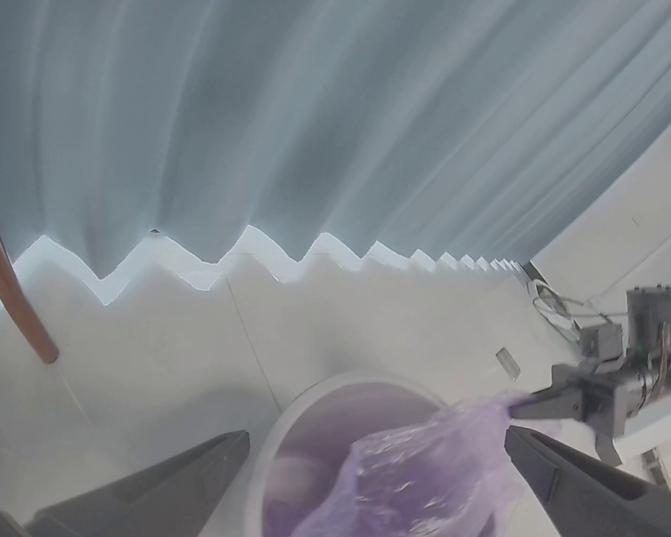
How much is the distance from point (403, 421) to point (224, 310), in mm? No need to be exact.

Around 355 mm, point to point.

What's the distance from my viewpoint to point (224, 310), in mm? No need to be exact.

Looks like 472 mm.

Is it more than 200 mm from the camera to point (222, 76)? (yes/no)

Yes.

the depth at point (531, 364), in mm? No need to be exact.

Estimated at 937 mm.

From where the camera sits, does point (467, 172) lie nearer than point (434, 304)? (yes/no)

Yes.

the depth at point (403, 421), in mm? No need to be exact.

252 mm, roughly.

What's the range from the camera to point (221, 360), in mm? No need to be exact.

Point (221, 360) sits about 406 mm away.

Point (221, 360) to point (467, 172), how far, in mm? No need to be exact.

Estimated: 713 mm.

